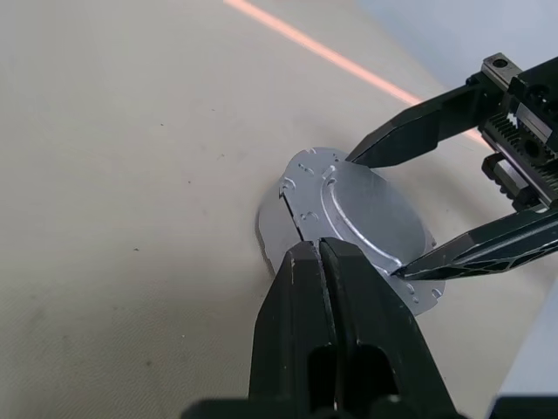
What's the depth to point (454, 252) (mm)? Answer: Around 124 millimeters.
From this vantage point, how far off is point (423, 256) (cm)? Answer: Around 13.1 centimeters.
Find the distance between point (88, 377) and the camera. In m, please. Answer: Around 0.106 meters.
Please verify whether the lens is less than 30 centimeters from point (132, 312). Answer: Yes.
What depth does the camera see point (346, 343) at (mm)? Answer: Around 61 millimeters.
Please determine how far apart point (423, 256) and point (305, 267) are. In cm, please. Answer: Around 7.1 centimeters.
